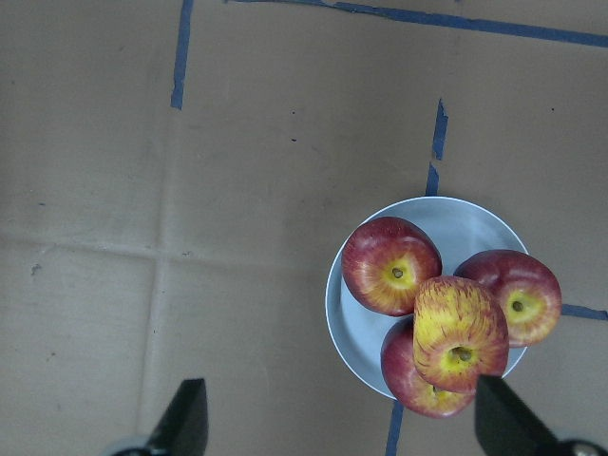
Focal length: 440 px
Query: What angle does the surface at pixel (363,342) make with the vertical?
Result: 82°
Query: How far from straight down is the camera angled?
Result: 5°
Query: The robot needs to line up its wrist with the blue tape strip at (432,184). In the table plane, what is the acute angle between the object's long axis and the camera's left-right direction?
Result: 82°
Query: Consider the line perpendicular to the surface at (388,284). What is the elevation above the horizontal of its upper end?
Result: 83°
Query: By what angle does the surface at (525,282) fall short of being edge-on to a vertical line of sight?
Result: 84°
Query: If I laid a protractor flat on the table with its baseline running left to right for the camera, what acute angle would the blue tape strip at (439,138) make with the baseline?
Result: 83°
